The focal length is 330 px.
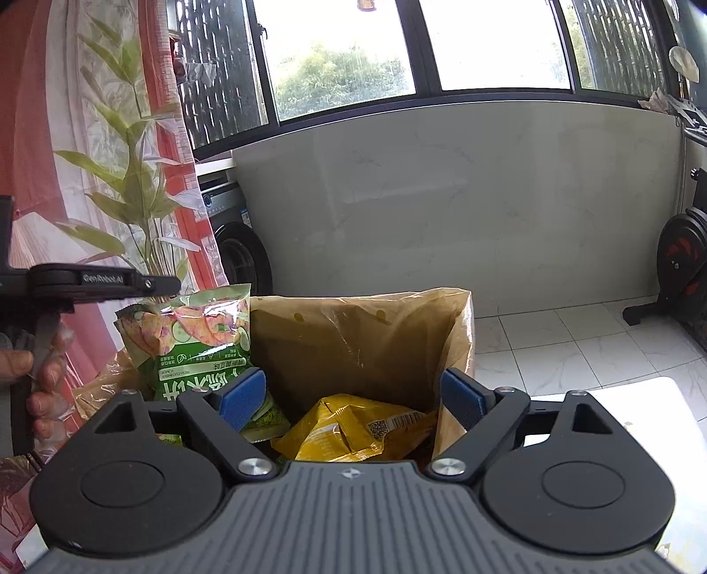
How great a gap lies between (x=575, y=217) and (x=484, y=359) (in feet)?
2.510

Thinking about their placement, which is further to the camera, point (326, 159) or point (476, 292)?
point (476, 292)

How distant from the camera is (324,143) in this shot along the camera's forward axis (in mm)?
1286

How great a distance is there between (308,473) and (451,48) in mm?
1611

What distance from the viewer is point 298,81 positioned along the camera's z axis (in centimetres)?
129.7

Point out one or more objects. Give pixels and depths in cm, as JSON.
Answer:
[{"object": "green snack bag", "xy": [199, 345], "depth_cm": 24.9}, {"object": "yellow snack bag", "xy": [354, 428], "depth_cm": 23.1}, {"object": "cardboard box", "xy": [354, 309], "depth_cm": 28.3}, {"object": "washing machine", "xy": [234, 247], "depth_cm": 127.4}]

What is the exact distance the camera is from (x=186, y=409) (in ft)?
0.252

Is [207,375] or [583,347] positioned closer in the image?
[207,375]

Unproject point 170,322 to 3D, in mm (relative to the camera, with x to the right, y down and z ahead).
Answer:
(-154, 26, 251)

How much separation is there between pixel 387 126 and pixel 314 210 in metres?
0.484

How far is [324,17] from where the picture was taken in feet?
3.704

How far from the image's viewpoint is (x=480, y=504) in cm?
4.5

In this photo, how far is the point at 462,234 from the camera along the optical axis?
4.423 feet

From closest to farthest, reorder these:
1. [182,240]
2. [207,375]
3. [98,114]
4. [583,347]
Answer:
[207,375]
[98,114]
[182,240]
[583,347]

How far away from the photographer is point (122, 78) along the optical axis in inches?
18.66

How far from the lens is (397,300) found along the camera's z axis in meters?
0.268

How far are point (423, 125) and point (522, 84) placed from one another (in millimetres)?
555

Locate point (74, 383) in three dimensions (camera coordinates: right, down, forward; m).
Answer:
(-0.494, 0.161, 0.417)
